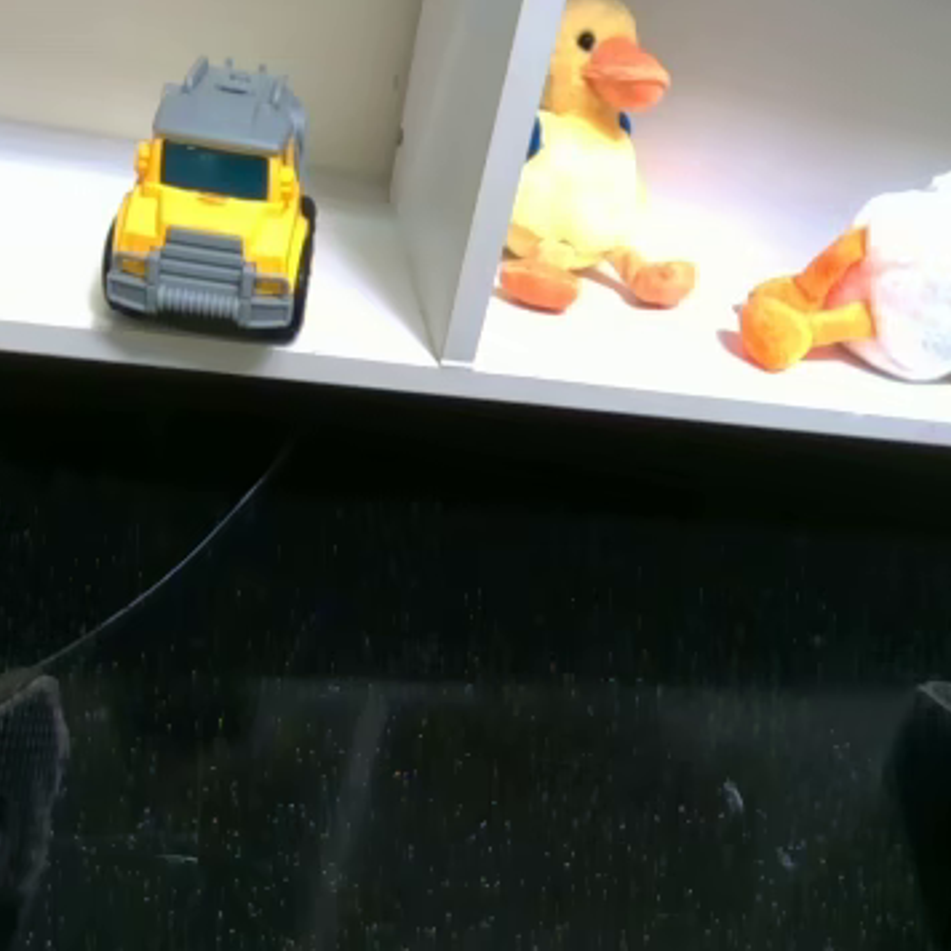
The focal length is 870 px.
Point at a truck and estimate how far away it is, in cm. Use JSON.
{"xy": [212, 196], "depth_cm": 26.3}
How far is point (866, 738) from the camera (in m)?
0.322
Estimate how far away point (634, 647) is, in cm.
33.6
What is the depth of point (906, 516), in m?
0.461
